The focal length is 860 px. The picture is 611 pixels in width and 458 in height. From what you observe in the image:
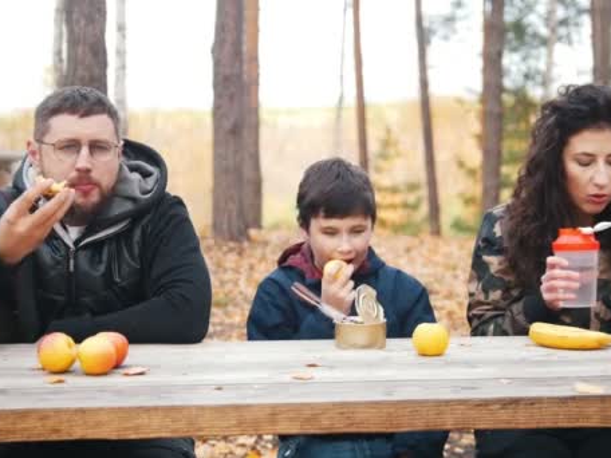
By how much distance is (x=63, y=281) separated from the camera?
3.04 m

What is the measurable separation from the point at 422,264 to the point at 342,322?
10.6 m

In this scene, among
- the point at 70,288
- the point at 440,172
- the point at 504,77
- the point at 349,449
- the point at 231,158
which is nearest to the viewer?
the point at 349,449

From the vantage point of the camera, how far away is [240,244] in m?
12.9

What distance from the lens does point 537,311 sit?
2906mm

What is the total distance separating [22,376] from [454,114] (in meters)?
28.9

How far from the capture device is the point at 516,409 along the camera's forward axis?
2.00m

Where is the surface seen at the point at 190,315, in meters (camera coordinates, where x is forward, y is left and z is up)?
(2.86, 0.38, -0.29)

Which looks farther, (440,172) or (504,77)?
(440,172)

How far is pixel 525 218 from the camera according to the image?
320cm

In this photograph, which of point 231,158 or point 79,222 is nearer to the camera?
point 79,222

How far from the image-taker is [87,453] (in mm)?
2505

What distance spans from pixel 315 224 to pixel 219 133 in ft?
32.6

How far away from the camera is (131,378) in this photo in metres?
2.22

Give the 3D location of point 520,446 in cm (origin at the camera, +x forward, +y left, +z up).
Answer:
(252, -64, -64)

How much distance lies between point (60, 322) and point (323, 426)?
1198mm

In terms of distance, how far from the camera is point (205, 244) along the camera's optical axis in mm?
12796

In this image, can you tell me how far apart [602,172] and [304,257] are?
1.11 meters

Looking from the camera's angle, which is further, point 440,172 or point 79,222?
point 440,172

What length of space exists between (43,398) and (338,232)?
1367mm

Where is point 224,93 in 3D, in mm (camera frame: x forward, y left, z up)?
(12634, 1192, 2002)

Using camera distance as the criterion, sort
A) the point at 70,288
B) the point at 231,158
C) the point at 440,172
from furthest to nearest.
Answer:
the point at 440,172 > the point at 231,158 > the point at 70,288

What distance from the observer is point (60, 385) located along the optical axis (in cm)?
215
